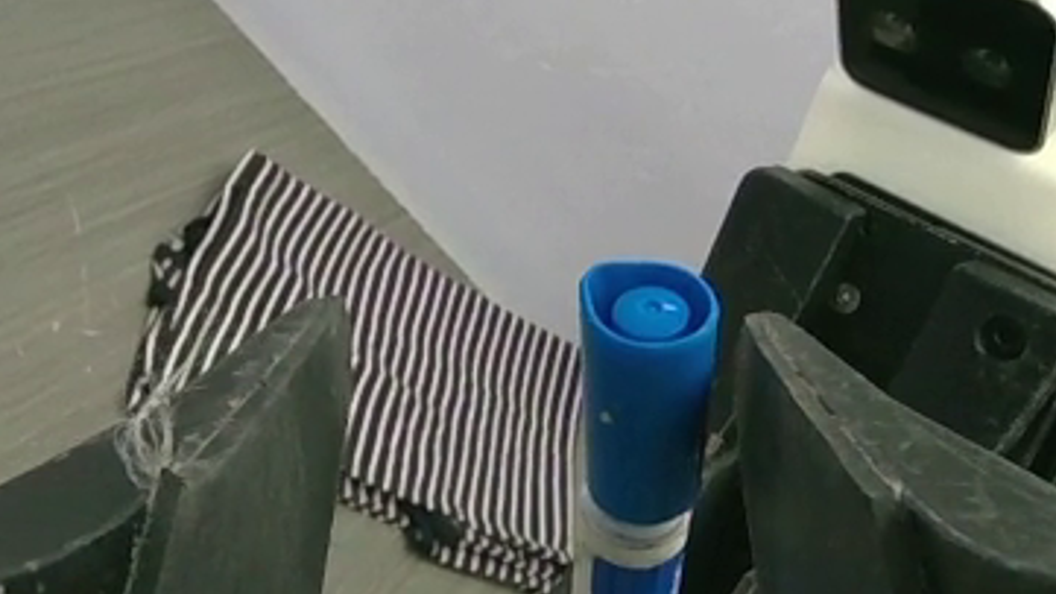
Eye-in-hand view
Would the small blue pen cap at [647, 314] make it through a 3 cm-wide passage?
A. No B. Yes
B
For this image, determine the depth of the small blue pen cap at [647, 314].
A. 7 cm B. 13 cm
B
